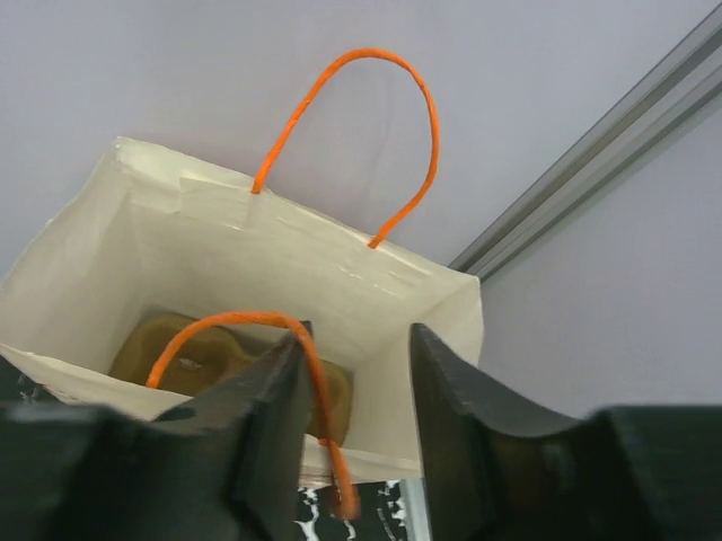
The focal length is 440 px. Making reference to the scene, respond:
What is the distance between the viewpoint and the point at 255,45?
0.667 ft

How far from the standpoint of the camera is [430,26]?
208 mm

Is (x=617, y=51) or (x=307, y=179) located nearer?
(x=617, y=51)

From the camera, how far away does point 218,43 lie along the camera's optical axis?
0.654ft

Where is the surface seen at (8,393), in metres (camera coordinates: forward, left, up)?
(0.380, 0.311, -0.103)

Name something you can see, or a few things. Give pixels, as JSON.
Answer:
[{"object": "brown pulp insert", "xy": [197, 358]}]

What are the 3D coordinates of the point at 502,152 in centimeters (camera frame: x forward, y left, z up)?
(30.1, -9.4, 8.4)

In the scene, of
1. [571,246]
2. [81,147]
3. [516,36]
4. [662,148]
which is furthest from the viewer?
[571,246]

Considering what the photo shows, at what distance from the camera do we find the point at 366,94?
0.784ft

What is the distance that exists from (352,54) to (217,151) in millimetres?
99

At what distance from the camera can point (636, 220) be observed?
0.28 metres

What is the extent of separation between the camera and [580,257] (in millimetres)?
320

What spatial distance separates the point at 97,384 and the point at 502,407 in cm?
17.3

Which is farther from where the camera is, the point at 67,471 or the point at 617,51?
the point at 617,51

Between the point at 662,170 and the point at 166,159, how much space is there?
0.955 feet

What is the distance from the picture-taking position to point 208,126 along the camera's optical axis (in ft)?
0.79

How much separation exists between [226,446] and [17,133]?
0.26m

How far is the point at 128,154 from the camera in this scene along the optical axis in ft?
0.79
